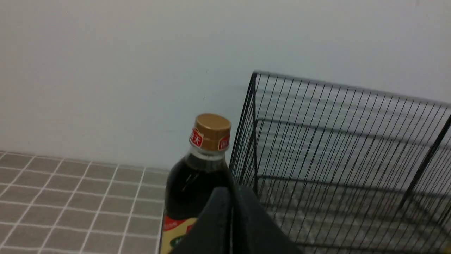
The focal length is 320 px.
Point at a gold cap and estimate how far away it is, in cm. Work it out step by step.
Pixel: (210, 134)
Endpoints: (193, 127), (229, 137)
Apparent size = sqrt((229 - 193)^2 + (137 - 127)^2) = 37 px
True size ≈ 3.3 cm
Distance from the camera = focal length * true size / apparent size = 320 * 3.3 / 37 = 28.5 cm
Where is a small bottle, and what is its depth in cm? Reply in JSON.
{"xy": [198, 175], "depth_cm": 29.0}
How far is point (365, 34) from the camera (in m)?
0.54
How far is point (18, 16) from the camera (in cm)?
50.1
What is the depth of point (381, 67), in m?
0.56
